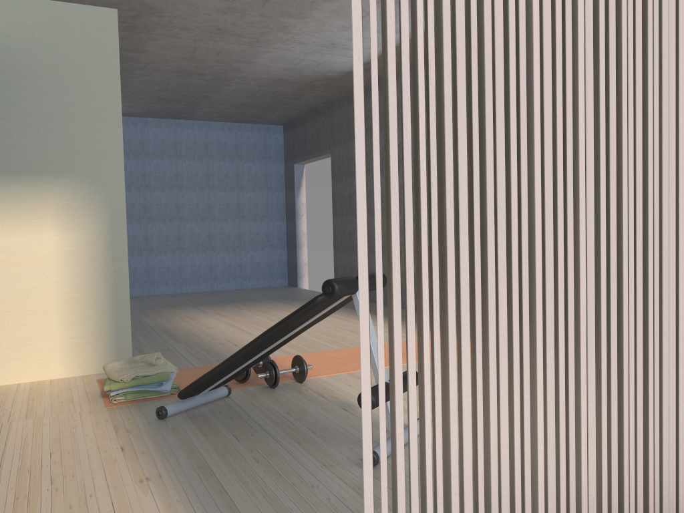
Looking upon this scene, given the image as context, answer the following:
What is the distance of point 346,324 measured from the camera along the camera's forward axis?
596cm

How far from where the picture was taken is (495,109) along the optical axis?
111 centimetres

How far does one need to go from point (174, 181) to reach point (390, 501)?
26.7 feet

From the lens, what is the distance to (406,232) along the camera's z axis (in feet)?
3.35

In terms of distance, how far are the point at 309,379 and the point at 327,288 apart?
4.93 ft

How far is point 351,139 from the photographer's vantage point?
7949 mm

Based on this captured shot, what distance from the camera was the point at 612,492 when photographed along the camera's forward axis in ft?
4.17

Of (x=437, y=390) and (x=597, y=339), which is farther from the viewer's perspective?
(x=597, y=339)

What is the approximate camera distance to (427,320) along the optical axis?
41.0 inches

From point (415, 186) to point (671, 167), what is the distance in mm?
655

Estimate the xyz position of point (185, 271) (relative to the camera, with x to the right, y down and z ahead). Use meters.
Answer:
(-2.52, 0.24, 9.54)

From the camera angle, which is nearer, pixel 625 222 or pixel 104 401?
pixel 625 222

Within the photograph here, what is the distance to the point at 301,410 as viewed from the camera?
3.14m

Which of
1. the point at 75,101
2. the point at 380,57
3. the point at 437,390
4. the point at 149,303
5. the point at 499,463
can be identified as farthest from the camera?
the point at 149,303

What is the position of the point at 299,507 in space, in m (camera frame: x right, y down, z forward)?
(-0.15, 0.87, 2.04)

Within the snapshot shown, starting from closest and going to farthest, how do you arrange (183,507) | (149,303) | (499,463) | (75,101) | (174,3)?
1. (499,463)
2. (183,507)
3. (75,101)
4. (174,3)
5. (149,303)

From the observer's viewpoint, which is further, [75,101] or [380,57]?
[380,57]

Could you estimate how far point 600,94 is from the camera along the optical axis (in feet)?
4.00

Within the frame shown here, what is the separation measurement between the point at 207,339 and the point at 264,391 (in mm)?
1922

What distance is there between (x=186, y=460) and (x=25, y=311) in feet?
6.77

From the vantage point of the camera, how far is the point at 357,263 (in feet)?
26.1

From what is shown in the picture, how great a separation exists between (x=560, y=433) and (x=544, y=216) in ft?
1.44

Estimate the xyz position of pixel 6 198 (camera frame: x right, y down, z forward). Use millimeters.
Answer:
(-2170, -378, 3830)
